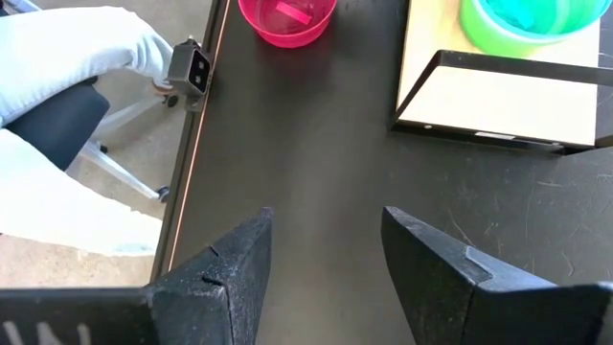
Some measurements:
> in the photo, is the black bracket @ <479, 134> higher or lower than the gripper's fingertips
higher
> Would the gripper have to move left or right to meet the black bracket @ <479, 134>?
right
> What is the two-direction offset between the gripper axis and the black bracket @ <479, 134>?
right by 175 mm / down by 23 mm
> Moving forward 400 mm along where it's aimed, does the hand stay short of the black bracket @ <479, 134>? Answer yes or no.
no
